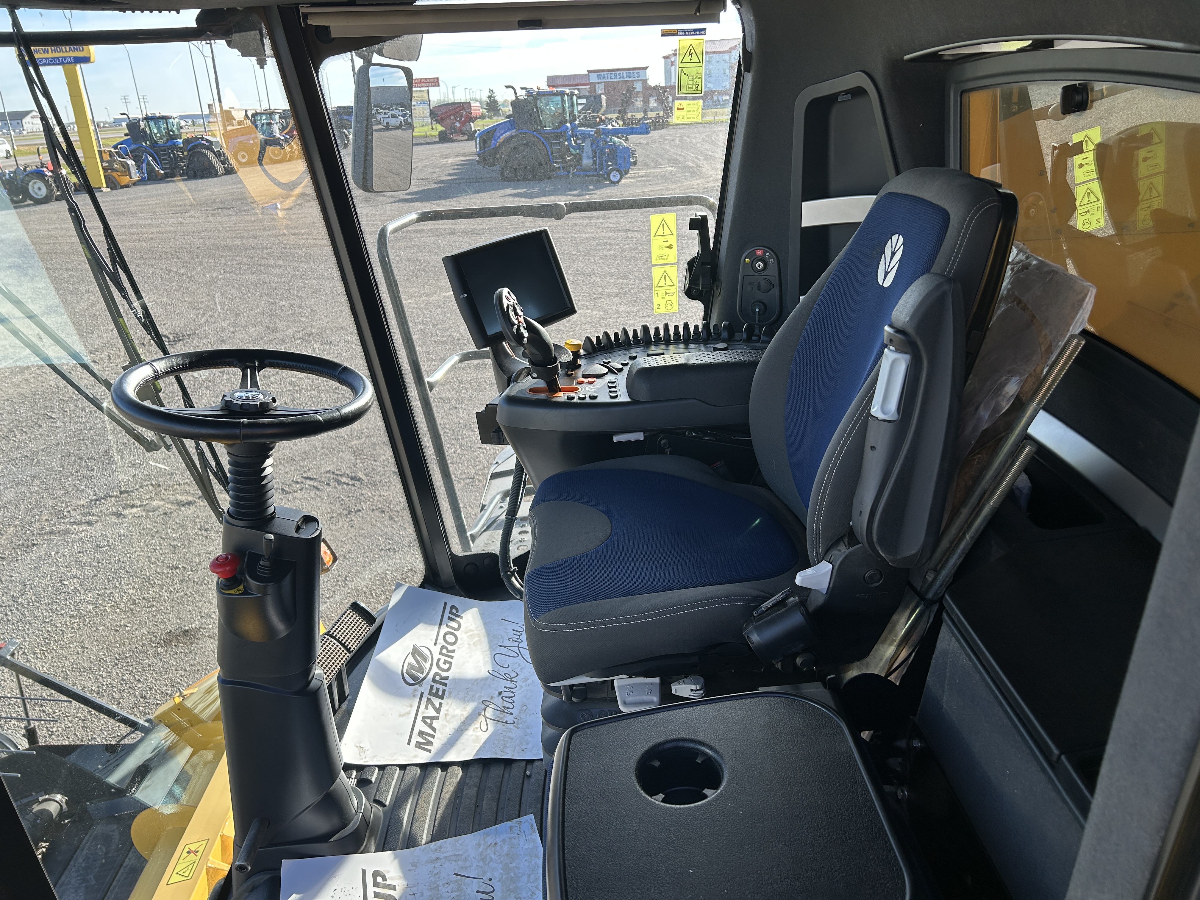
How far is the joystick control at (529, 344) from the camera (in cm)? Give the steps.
Edges: (494, 295), (558, 375)
Real size: about 20.1 cm
Size in pixels = sqrt((558 - 494)^2 + (375 - 295)^2) = 102 px
Focal length: about 900 px
Depth = focal length * real size / size in pixels = 900 * 20.1 / 102 = 177.4 cm
